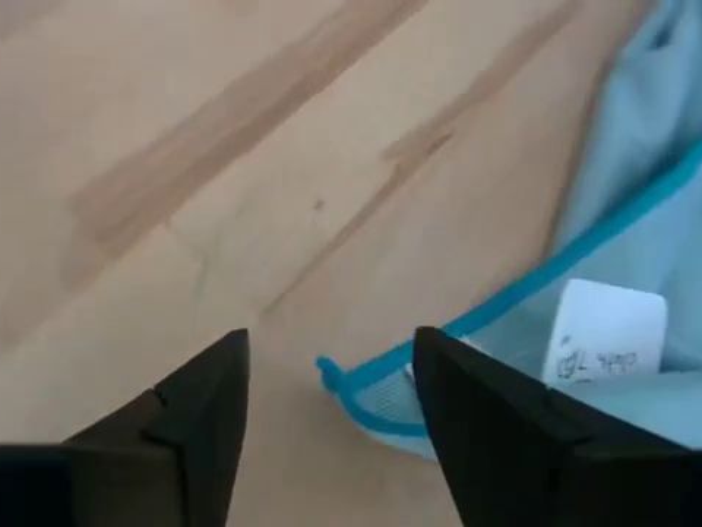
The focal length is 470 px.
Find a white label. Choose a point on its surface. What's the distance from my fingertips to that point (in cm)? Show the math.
Where the fingertips would meet: pixel (328, 349), depth ~ 10.9 cm
White label: pixel (606, 340), depth ~ 14.8 cm
Forward = object depth - fingertip depth = 14.8 - 10.9 = 3.9 cm
Right of the fingertips ~ 9.2 cm
Down from the fingertips ~ 0.4 cm
Total distance = sqrt(forward**2 + right**2 + down**2) = sqrt(3.9**2 + 9.2**2 + 0.4**2) = 10.0 cm
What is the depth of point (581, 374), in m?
0.149
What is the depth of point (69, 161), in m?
0.159
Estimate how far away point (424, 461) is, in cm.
14.6
